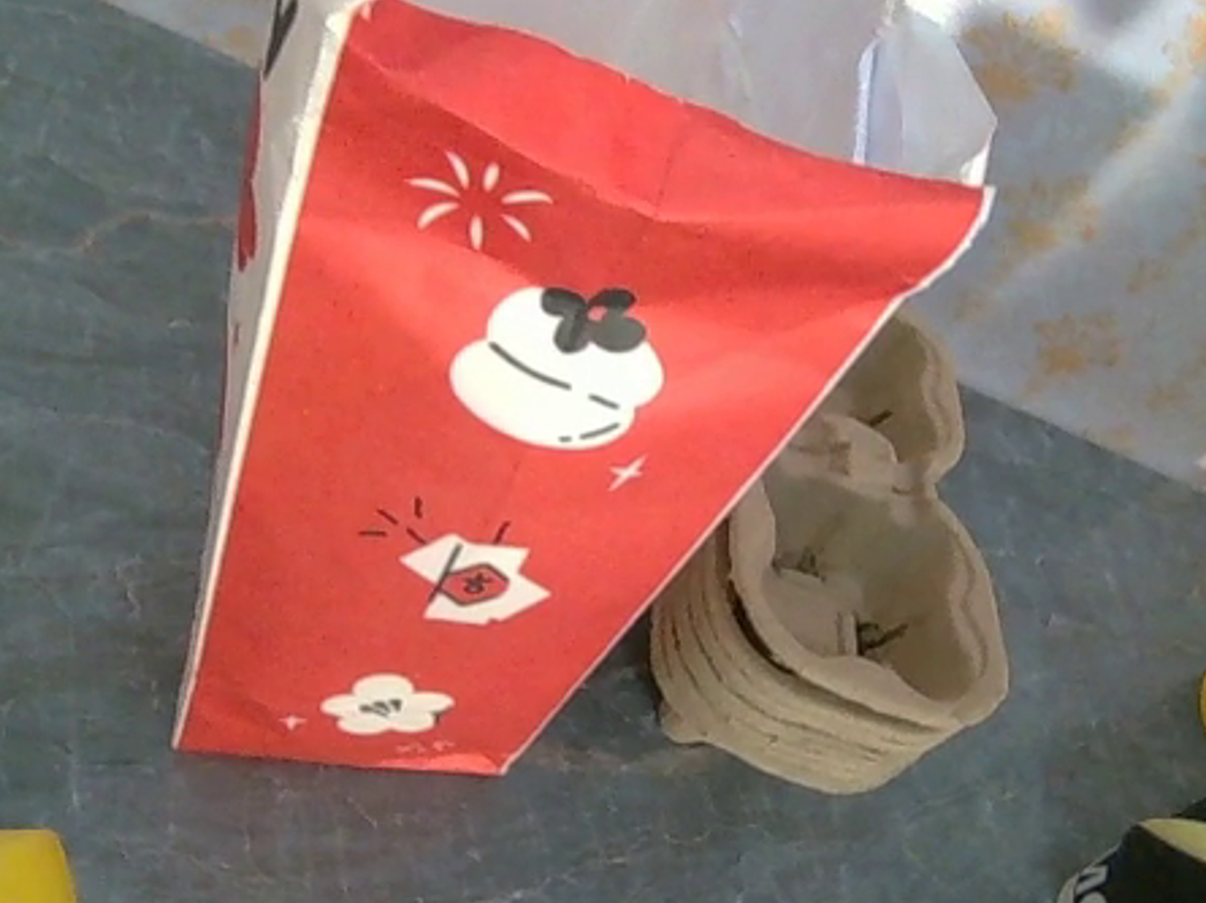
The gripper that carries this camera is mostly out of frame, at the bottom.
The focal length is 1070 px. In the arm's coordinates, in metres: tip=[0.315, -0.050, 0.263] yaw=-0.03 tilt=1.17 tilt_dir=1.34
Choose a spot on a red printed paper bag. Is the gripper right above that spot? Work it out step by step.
Red printed paper bag: pixel (546, 299)
Where the gripper would land: below the image
Error right in the image ≈ 0.008 m
Error up in the image ≈ 0.113 m
Image right, in the arm's axes = (cos(yaw), sin(yaw)) = (cos(-0.03), sin(-0.03)) = (1.000, -0.030)
Image up, in the arm's axes = (-sin(yaw), cos(yaw)) = (0.030, 1.000)
Move = error right · image right + error up · image up = 0.008 · (1.000, -0.030) + 0.113 · (0.030, 1.000) = (0.011, 0.113) m
Target = tip + move = (0.315, -0.050) + (0.011, 0.113) = (0.326, 0.063) m
Distance to move = √(0.011² + 0.113²) = 0.114 m
Lined up (within 0.02 m)? 0.114 ≥ 0.02, so no
